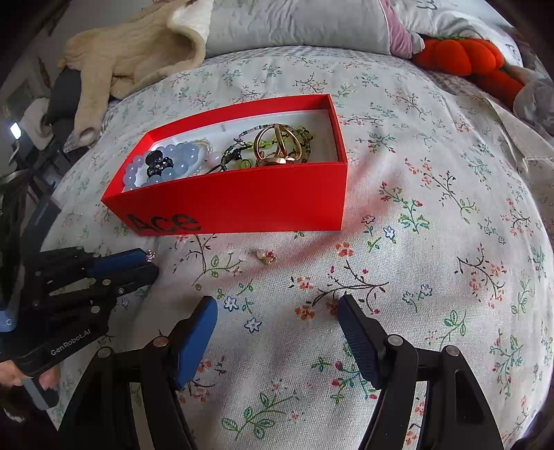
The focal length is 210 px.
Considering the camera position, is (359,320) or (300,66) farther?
(300,66)

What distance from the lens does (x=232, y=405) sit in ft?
0.30

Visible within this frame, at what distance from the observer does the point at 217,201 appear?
12.3cm

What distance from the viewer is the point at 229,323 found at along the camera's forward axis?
0.392ft

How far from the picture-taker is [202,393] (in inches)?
3.86

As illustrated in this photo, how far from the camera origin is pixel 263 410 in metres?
0.09

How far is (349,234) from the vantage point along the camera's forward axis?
0.14 m

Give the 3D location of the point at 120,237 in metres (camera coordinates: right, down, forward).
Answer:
(-0.163, -0.006, 0.177)

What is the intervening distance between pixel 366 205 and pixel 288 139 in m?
0.07

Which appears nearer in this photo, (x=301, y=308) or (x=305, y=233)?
(x=301, y=308)

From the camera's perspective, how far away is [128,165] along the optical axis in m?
0.15

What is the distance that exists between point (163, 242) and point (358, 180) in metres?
0.17

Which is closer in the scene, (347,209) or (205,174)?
(205,174)

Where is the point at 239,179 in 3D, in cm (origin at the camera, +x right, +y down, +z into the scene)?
(-1.9, -3.3, 10.4)

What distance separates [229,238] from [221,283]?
1.36 inches

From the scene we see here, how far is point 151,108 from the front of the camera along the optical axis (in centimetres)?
38.8

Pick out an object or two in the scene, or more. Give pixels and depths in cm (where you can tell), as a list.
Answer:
- floral bedspread (433,242): 12.5 cm
- beige blanket (139,45)
- orange plush toy (464,59)

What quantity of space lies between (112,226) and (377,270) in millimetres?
256
